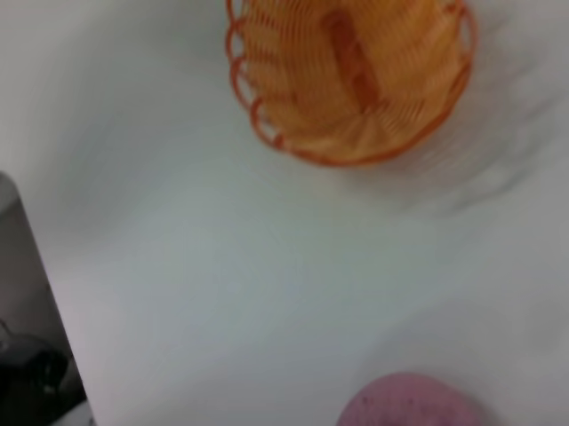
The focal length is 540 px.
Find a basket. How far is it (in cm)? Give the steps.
Pixel: (348, 80)
Edge pixels: (232, 83), (467, 83)
Span in pixels = 467 - 232 = 235 px
True span ≈ 15.5 cm
Distance from the camera = focal length · true span / span in pixels = 540 · 15.5 / 235 = 35.6 cm
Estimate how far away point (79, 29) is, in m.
0.465
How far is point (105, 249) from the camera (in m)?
0.373
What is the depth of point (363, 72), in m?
0.343
